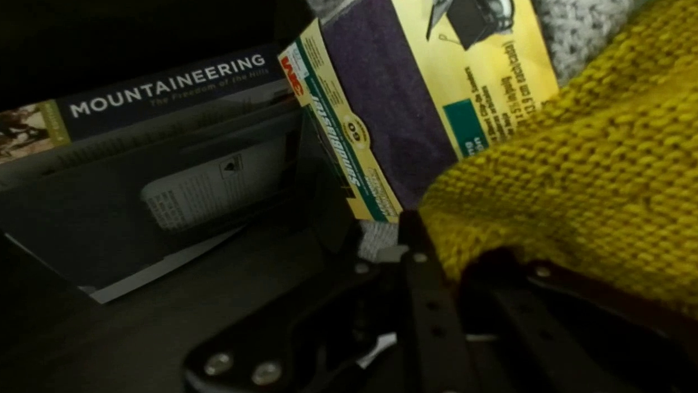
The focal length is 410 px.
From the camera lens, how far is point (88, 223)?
276 mm

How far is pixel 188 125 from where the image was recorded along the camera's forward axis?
0.912 ft

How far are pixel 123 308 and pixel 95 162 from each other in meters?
0.198

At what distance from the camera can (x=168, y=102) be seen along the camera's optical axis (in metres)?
0.272

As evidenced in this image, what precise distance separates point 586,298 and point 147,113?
0.263 m

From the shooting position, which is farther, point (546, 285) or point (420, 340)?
point (546, 285)

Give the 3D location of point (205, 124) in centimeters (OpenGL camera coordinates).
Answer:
(-10.0, 5.0, -28.4)

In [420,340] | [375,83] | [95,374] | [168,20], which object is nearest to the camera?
[420,340]

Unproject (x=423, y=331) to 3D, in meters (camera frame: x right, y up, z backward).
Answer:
(0.016, -0.029, -0.087)

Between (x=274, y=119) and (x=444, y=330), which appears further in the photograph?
(x=274, y=119)

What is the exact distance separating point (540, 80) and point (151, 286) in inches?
15.12

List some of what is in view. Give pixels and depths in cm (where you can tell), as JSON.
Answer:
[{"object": "yellow cloth", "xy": [595, 178]}, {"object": "mountaineering book", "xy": [160, 95], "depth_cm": 27.2}, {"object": "yellow-and-green sandpaper pack", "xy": [388, 106], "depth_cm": 20.4}]

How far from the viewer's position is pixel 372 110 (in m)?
0.214

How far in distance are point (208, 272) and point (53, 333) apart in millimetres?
138

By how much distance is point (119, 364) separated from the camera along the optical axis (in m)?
0.365

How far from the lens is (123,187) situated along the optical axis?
0.883ft

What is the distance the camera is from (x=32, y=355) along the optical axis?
35.6 centimetres

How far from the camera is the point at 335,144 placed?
259 millimetres
